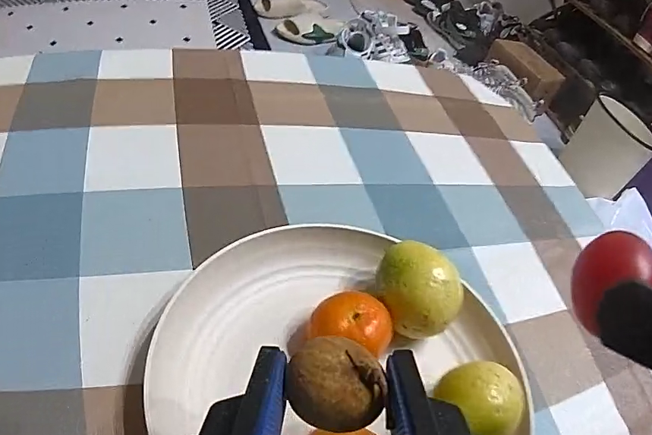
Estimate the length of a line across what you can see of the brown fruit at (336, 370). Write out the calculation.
Actual size ≈ 2.6 cm
Edges: (336, 336), (336, 433)
Apparent size = 433 - 336 = 97 px
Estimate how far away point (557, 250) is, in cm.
36.9
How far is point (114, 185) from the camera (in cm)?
27.5
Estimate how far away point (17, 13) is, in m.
1.078
